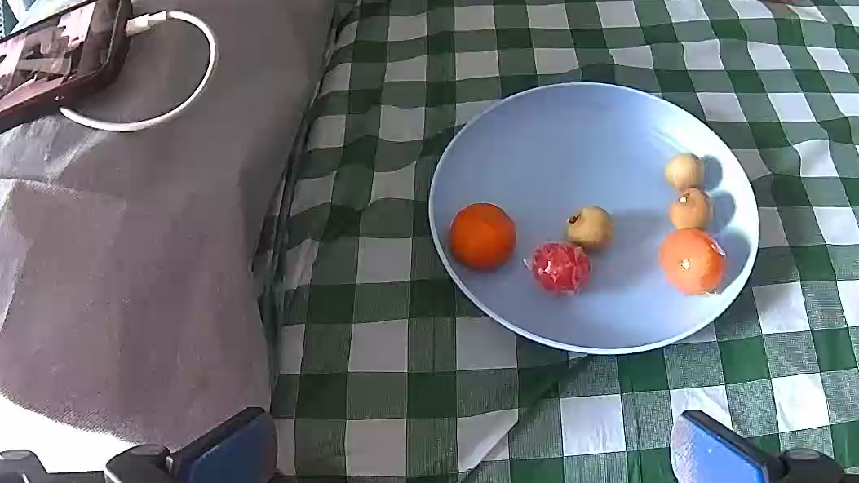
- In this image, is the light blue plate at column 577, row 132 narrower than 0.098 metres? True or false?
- False
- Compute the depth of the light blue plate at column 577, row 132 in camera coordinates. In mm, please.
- Somewhere near 387 millimetres.
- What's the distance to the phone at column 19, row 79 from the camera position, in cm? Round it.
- The camera is 23 centimetres from the phone at column 19, row 79.
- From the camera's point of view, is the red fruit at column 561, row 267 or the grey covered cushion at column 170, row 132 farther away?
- The red fruit is further.
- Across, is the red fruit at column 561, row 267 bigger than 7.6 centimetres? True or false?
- False
